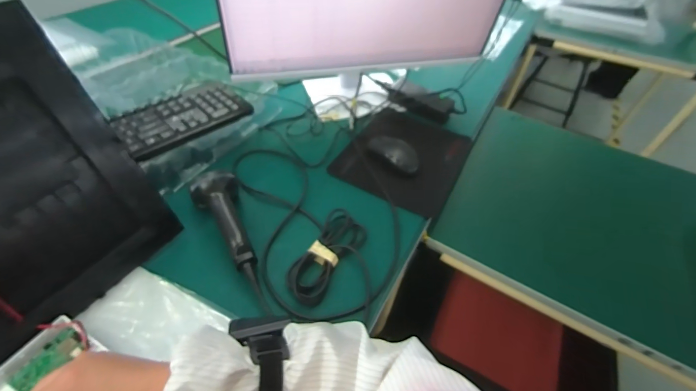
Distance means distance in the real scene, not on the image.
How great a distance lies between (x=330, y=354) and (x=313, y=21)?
1.669 ft

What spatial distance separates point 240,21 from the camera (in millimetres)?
513

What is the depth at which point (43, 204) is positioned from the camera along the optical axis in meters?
0.346

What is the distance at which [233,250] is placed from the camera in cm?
41.7

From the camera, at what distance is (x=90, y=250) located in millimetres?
393

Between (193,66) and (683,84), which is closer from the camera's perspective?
(193,66)

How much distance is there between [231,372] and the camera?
0.265 m

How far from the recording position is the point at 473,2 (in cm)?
62.3

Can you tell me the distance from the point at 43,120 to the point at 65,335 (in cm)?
23.3

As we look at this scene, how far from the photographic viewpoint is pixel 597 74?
212.8 cm

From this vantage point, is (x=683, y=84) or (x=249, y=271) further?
(x=683, y=84)

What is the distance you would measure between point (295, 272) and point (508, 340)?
0.751m

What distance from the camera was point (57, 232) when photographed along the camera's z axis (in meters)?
0.364

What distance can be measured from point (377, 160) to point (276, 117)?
0.241m

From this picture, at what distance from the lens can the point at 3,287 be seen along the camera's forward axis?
33.6 centimetres

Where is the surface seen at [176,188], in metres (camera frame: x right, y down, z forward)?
(-0.278, -0.011, 0.528)

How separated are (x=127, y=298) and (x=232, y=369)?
8.69 inches

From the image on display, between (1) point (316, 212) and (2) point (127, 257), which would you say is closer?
(2) point (127, 257)

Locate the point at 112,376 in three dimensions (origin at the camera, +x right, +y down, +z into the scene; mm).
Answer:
(-180, 139, 249)

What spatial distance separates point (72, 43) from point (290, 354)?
864mm

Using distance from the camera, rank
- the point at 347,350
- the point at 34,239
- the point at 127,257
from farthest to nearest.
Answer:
the point at 127,257
the point at 34,239
the point at 347,350

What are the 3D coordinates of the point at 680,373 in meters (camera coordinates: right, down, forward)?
(0.441, 0.235, 0.429)

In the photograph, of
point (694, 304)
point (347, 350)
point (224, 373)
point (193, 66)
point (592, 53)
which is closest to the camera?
point (224, 373)
